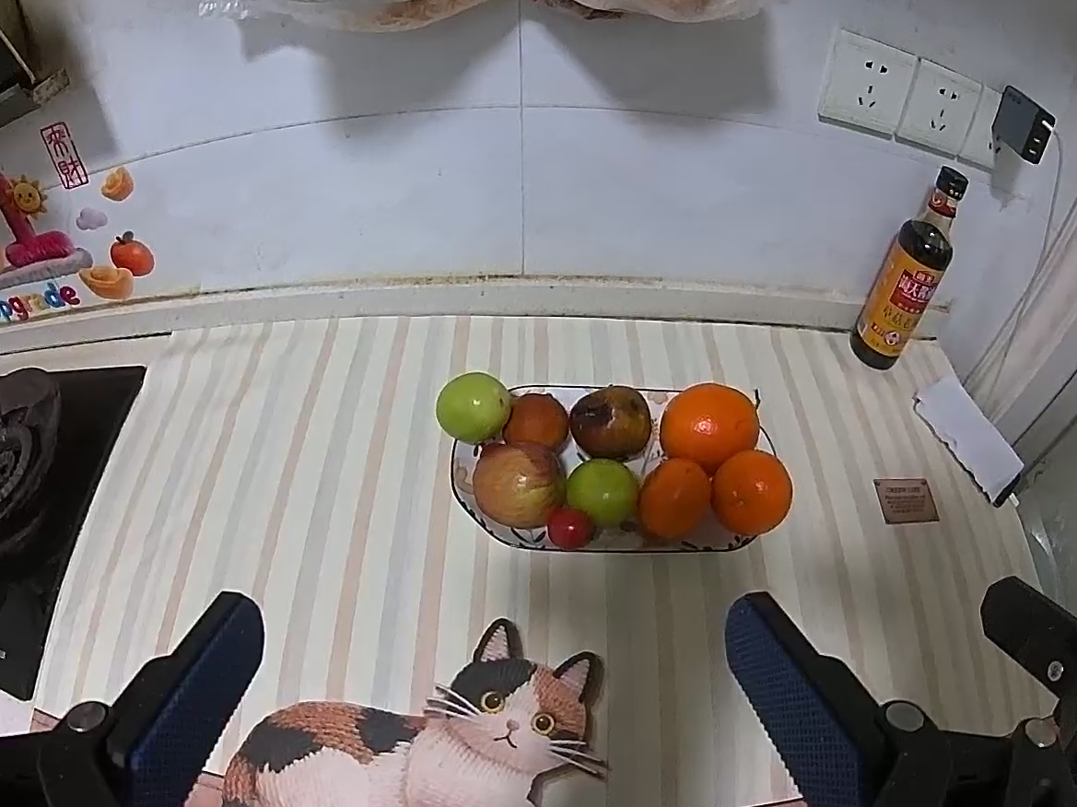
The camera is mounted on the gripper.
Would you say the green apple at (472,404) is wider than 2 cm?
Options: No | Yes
Yes
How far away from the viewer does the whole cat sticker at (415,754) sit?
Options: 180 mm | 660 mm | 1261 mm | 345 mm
345 mm
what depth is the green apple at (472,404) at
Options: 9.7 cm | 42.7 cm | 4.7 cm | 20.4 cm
42.7 cm
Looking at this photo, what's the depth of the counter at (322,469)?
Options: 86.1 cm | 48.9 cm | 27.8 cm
48.9 cm
